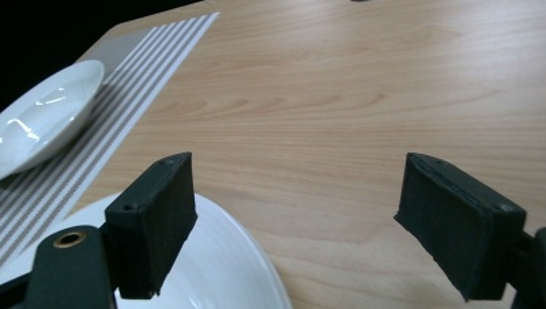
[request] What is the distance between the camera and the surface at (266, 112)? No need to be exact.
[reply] It's roughly 25 centimetres from the lens.
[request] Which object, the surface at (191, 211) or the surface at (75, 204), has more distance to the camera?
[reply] It's the surface at (75, 204).
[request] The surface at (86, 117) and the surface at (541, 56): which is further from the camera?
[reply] The surface at (86, 117), it's more distant.
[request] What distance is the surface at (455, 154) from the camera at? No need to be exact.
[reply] Estimated at 16 centimetres.
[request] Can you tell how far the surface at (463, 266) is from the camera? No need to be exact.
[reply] That's 7 centimetres.
